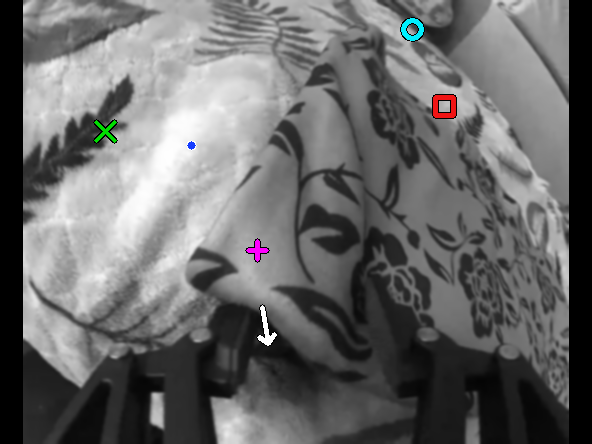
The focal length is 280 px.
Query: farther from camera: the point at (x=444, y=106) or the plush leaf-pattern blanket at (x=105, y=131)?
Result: point at (x=444, y=106)
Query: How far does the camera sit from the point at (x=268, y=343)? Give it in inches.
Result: 4.6
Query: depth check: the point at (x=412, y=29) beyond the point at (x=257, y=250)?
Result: yep
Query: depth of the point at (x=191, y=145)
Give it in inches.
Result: 4.8
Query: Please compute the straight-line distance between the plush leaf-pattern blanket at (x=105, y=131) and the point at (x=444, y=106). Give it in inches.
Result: 15.4
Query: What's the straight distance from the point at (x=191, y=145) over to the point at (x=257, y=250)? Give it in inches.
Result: 2.5
